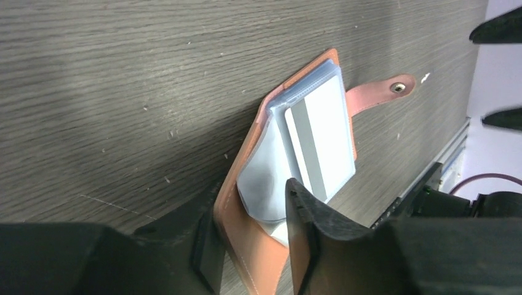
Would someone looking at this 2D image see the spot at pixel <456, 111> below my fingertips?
No.
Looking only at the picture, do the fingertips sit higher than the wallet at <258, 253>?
Yes.
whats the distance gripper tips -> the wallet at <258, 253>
About 3.9 cm from the wallet at <258, 253>.
